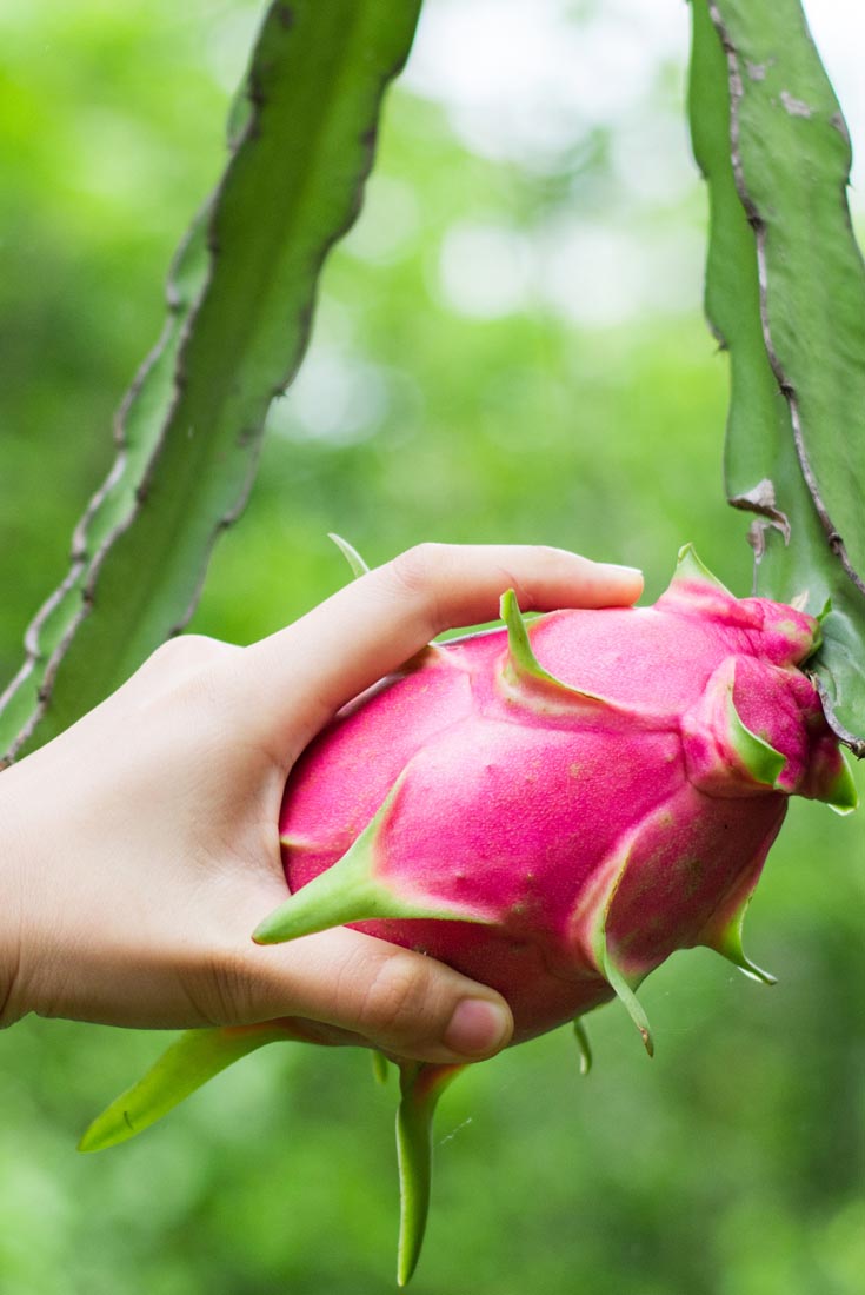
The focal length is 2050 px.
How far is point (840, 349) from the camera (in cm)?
49.4
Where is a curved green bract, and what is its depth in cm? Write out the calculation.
Pixel: (177, 1080)
Edges: (78, 1148), (274, 1023)
Size in the image = √((274 − 78)² + (1148 − 1023)²) = 232 px
True size ≈ 5.3 cm
Distance = focal length × true size ÷ size in the image = 2050 × 5.3 ÷ 232 = 46.8 cm
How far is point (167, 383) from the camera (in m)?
0.589
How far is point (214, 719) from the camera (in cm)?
45.9
